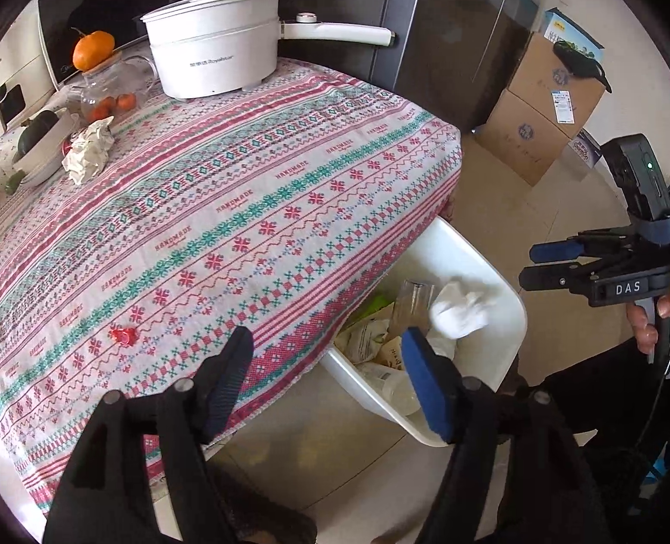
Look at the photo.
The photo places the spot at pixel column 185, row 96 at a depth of 30 centimeters.
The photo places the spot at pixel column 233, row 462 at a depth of 36 centimeters.
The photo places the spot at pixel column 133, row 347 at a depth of 16 centimeters.
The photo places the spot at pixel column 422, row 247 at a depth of 37 centimeters.
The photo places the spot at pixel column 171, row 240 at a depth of 21 centimeters.
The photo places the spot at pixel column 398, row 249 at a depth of 26 centimeters.
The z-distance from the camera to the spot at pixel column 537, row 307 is 60 centimeters.
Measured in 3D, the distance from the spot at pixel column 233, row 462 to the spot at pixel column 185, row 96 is 63 centimeters.
